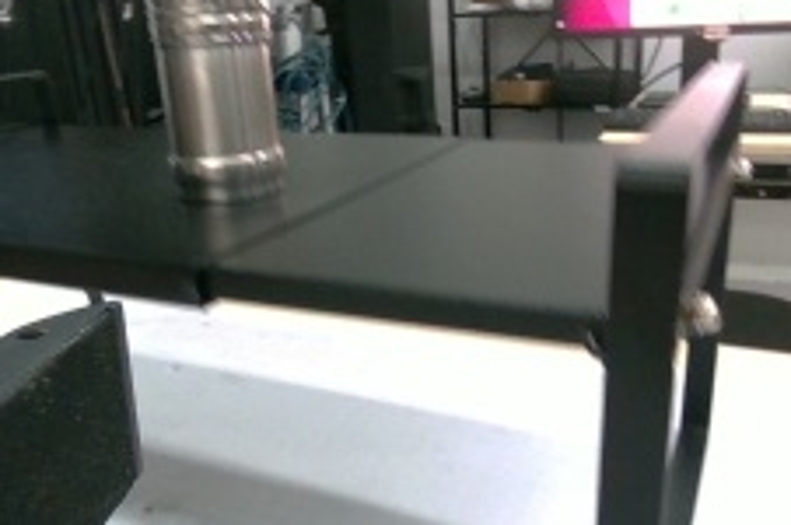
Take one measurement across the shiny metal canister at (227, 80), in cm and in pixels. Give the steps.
True size ≈ 3.7 cm
Edges: (164, 90), (271, 74)
Apparent size = √((271 − 164)² + (90 − 74)²) = 108 px
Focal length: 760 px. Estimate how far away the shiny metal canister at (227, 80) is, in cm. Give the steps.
Depth = focal length × true size / apparent size = 760 × 3.7 / 108 = 26.0 cm
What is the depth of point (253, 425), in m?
0.410
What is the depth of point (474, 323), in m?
0.178
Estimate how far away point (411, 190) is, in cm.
27.8
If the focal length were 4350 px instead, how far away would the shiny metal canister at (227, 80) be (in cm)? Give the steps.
Depth = focal length × true size / apparent size = 4350 × 3.7 / 108 = 149.0 cm
